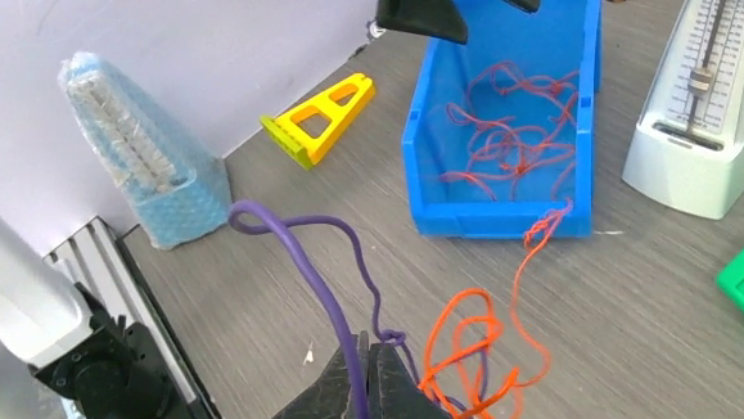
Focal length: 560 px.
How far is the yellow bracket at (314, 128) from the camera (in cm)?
68.5
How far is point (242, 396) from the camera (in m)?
0.528
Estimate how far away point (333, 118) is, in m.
0.659
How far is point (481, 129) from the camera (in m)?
0.588
